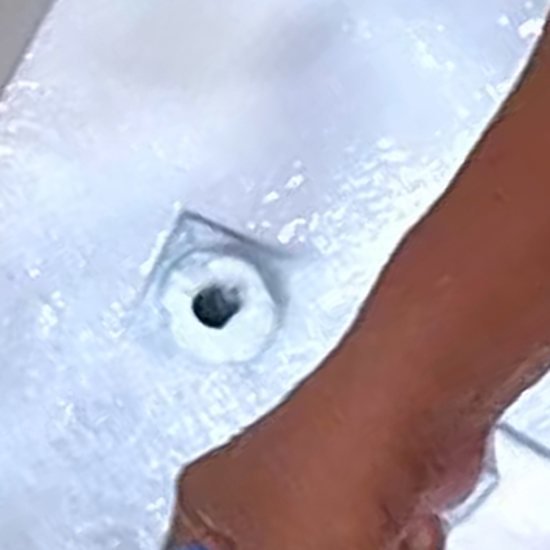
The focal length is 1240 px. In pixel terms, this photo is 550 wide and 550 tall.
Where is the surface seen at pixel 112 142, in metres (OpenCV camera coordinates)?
(-0.125, -0.102, 0.946)

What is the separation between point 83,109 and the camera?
948 millimetres

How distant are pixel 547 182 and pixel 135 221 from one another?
2.032ft

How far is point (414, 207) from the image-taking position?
0.955 m

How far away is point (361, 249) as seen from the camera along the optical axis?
94.2 centimetres

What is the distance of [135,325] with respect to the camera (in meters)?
0.905

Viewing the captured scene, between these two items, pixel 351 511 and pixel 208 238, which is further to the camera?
pixel 208 238

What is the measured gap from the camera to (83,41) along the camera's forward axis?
0.972m

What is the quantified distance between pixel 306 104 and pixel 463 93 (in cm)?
12.5

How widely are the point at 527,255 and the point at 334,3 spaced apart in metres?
0.720

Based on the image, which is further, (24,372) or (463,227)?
(24,372)

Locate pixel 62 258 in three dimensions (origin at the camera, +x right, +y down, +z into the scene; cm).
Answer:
(-15.7, -1.2, 90.9)

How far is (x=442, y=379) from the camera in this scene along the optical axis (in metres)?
0.353

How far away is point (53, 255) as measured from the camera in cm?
90.9

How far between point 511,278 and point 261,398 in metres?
0.559

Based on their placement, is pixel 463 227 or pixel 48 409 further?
pixel 48 409

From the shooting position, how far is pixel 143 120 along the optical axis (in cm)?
95.5

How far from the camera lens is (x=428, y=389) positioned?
0.352 metres

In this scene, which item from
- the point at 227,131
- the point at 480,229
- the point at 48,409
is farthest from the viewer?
the point at 227,131

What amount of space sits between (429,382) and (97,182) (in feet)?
2.025

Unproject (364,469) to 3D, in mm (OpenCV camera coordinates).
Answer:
(25, 55, 352)

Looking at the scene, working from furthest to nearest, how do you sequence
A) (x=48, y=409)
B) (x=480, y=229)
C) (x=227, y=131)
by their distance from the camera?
1. (x=227, y=131)
2. (x=48, y=409)
3. (x=480, y=229)

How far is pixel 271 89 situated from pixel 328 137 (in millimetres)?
61
